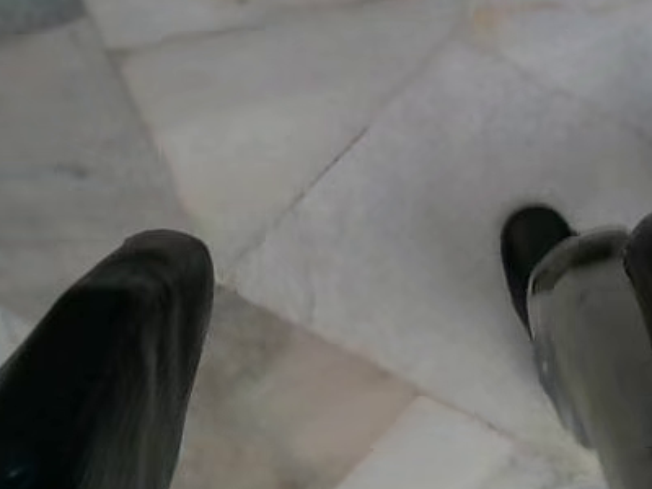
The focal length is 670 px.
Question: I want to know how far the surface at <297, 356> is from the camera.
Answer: I'd estimate 659 mm.

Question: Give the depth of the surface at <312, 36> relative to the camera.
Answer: Maybe 585 mm.

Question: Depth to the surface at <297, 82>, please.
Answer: Around 597 mm.

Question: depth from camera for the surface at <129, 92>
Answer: The surface at <129, 92> sits about 624 mm away.

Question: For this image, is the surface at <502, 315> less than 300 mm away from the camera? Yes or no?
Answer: No.

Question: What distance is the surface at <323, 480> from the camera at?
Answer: I'd estimate 688 mm.

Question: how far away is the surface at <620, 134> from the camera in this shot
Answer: The surface at <620, 134> sits about 564 mm away.

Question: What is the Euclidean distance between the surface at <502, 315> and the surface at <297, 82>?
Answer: It's about 287 mm.

